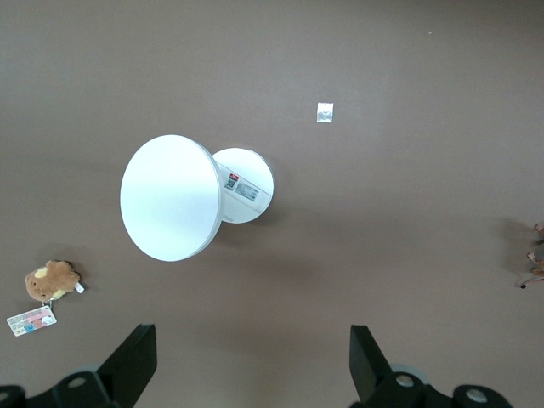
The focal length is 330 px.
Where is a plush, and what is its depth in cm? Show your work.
Position in the image: (49, 282)
Endpoints: (29, 294), (73, 268)
Apparent size = √((73 − 29)² + (294 − 268)²) = 51 px
Physical size ≈ 8.2 cm
Depth = focal length × physical size ÷ apparent size = 330 × 8.2 ÷ 51 = 53.1 cm
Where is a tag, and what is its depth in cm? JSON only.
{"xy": [23, 323], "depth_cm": 60.2}
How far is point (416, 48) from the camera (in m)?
0.49
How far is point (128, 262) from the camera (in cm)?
57.3
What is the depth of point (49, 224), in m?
0.57
